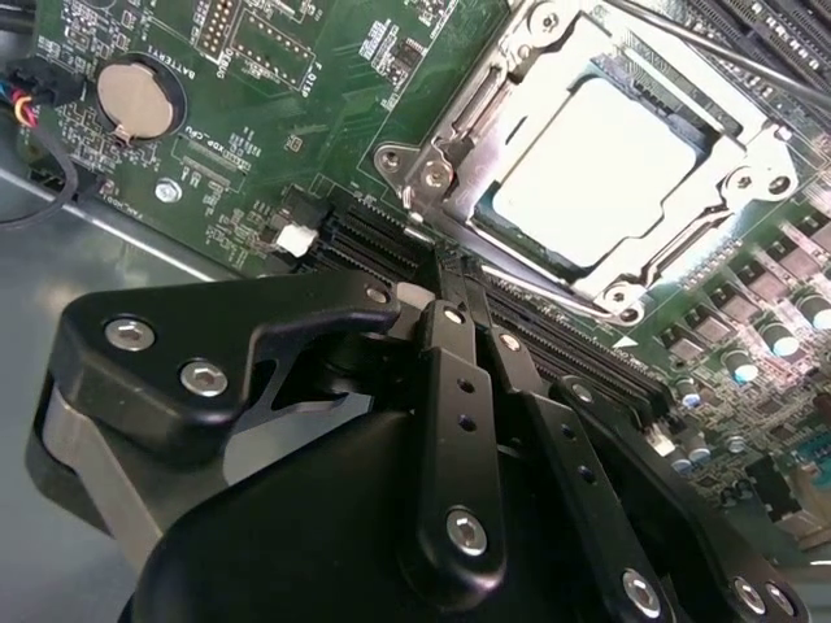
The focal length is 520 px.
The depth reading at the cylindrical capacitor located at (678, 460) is 8.0 inches.
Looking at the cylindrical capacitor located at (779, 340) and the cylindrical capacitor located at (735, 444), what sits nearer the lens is the cylindrical capacitor located at (779, 340).
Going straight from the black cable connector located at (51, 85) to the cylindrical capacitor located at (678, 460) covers 9.5 inches.
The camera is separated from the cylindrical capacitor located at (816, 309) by 6.2 inches.
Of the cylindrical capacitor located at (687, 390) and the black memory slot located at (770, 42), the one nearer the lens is the black memory slot.
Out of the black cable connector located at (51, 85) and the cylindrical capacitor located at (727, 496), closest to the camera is the black cable connector.
